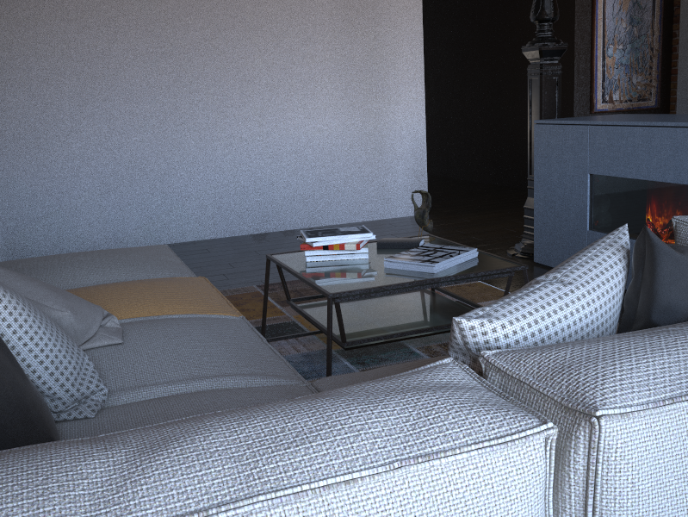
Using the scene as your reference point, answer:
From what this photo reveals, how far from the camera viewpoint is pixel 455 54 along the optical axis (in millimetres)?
8814

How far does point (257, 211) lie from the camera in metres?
6.06

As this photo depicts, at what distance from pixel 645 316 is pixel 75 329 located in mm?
1320

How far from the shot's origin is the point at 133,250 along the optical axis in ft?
11.7

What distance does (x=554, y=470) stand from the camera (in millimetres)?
954

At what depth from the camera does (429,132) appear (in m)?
9.66

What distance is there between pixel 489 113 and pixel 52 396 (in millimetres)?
7311

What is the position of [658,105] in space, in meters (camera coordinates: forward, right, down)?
(7.23, 2.97, -1.44)

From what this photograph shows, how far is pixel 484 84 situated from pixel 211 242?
398 centimetres

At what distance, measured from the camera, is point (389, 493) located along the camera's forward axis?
819mm

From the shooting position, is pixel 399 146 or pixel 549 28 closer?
pixel 549 28

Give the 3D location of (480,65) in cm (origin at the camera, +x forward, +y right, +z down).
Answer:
(836, 149, -211)

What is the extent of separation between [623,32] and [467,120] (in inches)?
86.0

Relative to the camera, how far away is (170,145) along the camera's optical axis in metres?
5.73

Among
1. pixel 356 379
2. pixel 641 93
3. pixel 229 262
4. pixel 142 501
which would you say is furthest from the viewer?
pixel 641 93

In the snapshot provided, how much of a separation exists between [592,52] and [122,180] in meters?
4.26

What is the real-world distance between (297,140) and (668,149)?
10.7 ft

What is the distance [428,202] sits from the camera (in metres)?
3.22

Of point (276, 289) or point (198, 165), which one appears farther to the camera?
point (198, 165)

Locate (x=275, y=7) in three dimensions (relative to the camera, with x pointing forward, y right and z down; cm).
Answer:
(584, -52, -191)

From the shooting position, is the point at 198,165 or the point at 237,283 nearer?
the point at 237,283

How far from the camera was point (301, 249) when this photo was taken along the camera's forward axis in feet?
9.78

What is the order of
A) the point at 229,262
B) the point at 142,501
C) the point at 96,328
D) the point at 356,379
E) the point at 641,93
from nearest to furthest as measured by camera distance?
the point at 142,501, the point at 356,379, the point at 96,328, the point at 229,262, the point at 641,93
